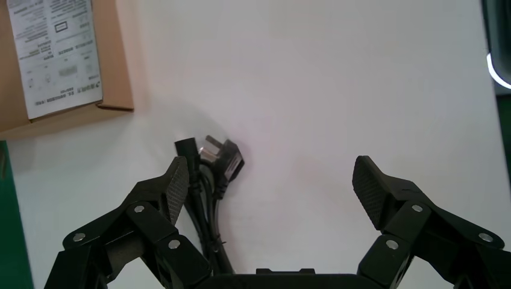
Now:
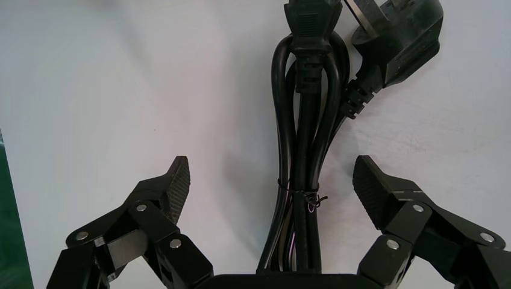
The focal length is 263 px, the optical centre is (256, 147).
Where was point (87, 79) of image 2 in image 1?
[92, 206]
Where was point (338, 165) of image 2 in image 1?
[236, 219]
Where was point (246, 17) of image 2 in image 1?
[171, 155]
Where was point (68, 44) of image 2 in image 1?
[79, 189]
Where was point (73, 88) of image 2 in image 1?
[83, 213]
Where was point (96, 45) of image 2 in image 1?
[95, 185]
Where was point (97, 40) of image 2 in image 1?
[96, 182]
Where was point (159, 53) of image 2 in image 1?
[131, 182]
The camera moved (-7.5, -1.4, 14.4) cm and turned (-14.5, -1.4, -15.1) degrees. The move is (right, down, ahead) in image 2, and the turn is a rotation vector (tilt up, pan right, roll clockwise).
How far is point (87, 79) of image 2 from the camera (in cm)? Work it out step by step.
Same point in image 1: (92, 206)
Lens distortion: small
With the camera's turn undone = (92, 206) rotated by (14.5, 1.4, 15.1) degrees = (101, 96)
Disparity in y = 96 - 79 = 17 px
Pixels from centre = 96 - 147 = -51 px
Depth = (focal length * move down - pixels from centre * move ahead) / disparity = (263 * (-1.4) - (-51) * 14.4) / 17 = (-368.2 - (-734.4)) / 17 = 366.2 / 17 = 21.5 cm
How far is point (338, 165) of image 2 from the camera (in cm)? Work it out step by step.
Same point in image 1: (236, 219)
Lens distortion: small
With the camera's turn undone = (236, 219) rotated by (14.5, 1.4, 15.1) degrees = (234, 145)
Disparity in x = 234 - 338 = -104 px
Pixels from centre = 234 - 256 = -22 px
Depth = (focal length * move right - pixels from centre * move ahead) / disparity = (263 * (-7.5) - (-22) * 14.4) / (-104) = (-1972.5 - (-316.8)) / (-104) = -1655.7 / (-104) = 15.9 cm
